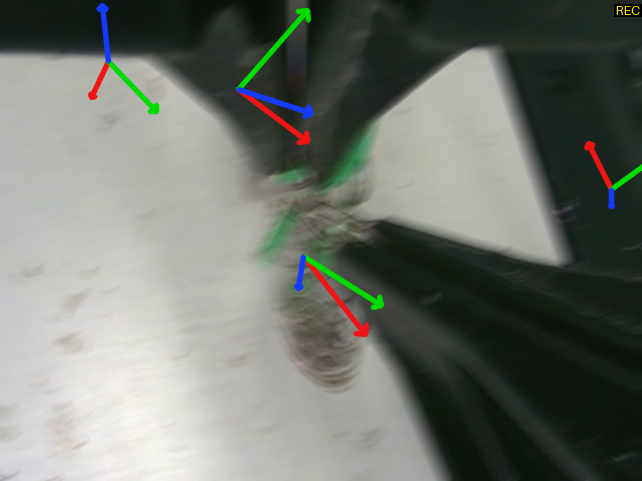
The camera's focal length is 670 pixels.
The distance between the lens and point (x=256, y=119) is 4.0in.
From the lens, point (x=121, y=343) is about 10.6in away.
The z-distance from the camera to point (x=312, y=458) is 10.8in.
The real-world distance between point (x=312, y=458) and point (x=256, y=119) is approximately 8.0in.
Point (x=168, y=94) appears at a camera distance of 11.4in.
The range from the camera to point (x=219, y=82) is 3.5in.
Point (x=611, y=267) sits 12.1in from the camera.
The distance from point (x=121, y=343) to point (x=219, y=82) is 8.0in.
